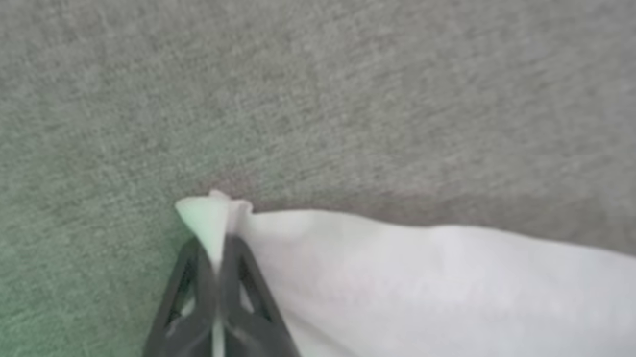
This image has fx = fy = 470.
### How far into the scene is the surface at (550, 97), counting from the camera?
5.1 inches

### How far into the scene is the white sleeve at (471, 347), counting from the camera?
4.1 inches

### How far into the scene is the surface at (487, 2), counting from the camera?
4.8 inches

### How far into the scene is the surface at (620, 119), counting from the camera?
5.4 inches

